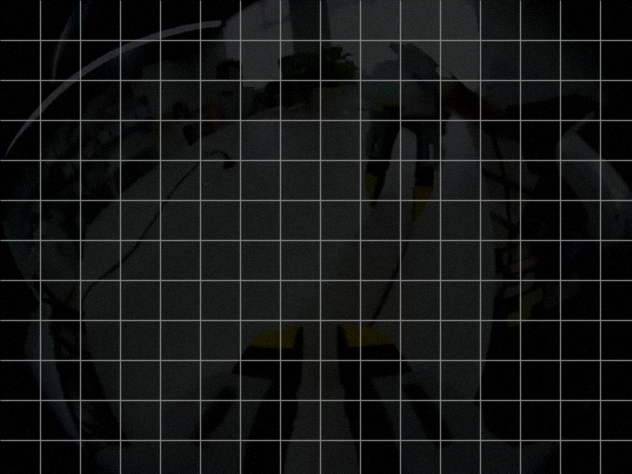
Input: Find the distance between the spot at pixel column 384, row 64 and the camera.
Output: 0.136 m
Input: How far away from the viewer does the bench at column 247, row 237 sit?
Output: 0.281 m
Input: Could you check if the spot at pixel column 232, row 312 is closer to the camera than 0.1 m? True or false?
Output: false
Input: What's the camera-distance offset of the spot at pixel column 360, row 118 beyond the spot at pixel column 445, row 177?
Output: 0.365 m
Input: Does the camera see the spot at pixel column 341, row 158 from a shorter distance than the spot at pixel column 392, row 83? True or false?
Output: false
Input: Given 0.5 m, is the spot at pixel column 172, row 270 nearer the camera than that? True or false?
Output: true
